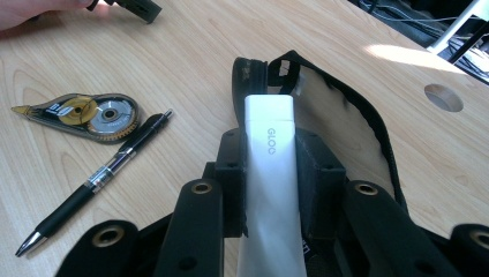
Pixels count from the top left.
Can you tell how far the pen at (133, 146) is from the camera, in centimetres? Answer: Roughly 21.0 centimetres.
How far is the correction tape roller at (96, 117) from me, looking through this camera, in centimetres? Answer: 21.6 centimetres, roughly.
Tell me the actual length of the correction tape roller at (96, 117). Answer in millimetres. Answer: It comes to about 90 millimetres.
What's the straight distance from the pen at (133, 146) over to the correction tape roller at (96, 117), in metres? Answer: Roughly 0.043 metres.
